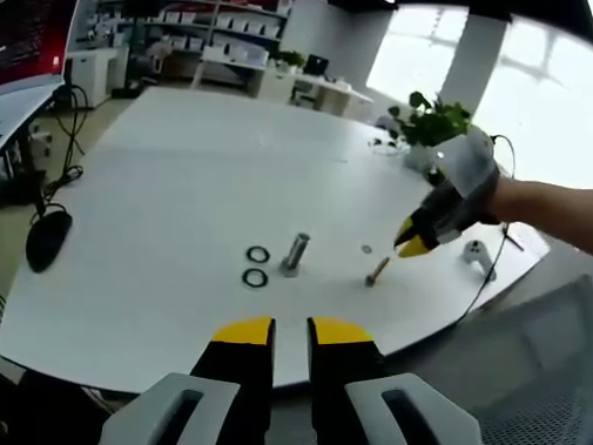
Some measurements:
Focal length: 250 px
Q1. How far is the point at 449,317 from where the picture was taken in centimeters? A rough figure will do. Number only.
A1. 38

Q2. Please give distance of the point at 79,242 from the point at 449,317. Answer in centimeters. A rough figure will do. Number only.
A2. 63

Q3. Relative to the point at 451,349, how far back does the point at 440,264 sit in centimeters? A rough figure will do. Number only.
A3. 17

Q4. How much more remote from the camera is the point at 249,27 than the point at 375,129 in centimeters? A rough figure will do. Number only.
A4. 288

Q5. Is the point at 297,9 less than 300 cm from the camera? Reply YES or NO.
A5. NO.

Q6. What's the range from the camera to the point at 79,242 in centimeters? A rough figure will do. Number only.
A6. 26

